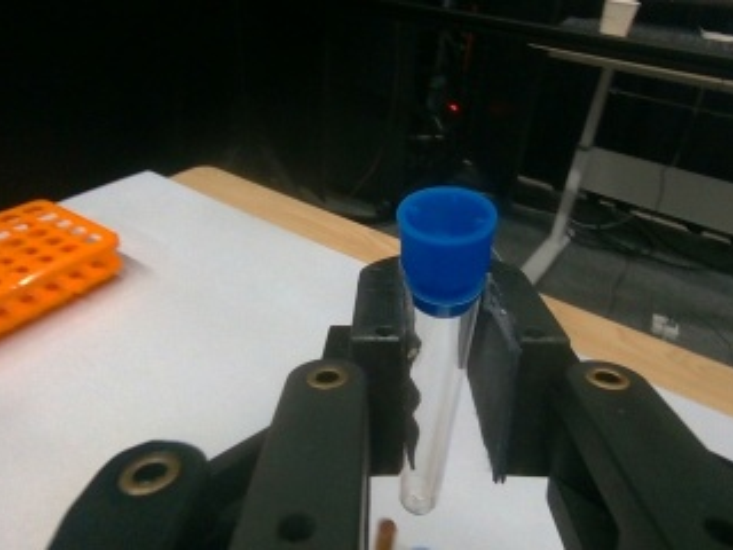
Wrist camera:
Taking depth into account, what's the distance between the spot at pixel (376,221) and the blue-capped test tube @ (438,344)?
176.9 centimeters.
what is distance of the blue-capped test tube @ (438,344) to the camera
7.8 centimeters.
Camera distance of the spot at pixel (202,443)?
35.5 centimeters.
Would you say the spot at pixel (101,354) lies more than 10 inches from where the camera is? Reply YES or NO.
YES.
